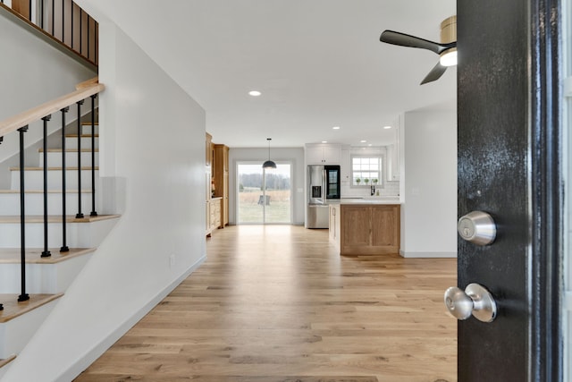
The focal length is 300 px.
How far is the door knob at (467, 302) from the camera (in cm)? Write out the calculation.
Endpoints: (444, 302), (495, 302)
True size ~ 9.0 cm
Size in the image = 495 - 444 = 51 px
Depth = focal length * true size / size in the image = 300 * 9.0 / 51 = 52.9 cm
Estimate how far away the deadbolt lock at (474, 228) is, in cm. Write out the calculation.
Endpoints: (457, 229), (496, 229)
True size ~ 6.7 cm
Size in the image = 496 - 457 = 39 px
Depth = focal length * true size / size in the image = 300 * 6.7 / 39 = 51.5 cm
